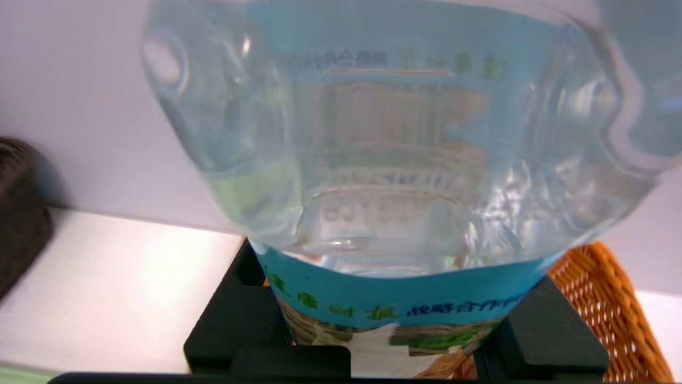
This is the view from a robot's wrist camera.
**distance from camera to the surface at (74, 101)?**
By my estimate, the surface at (74, 101) is 29.9 cm from the camera.

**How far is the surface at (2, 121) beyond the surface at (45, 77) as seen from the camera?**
Subtracting the depth of the surface at (45, 77) from that of the surface at (2, 121) gives 4.9 cm.

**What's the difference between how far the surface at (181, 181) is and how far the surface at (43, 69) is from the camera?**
Depth-wise, the surface at (181, 181) exceeds the surface at (43, 69) by 7.3 cm.

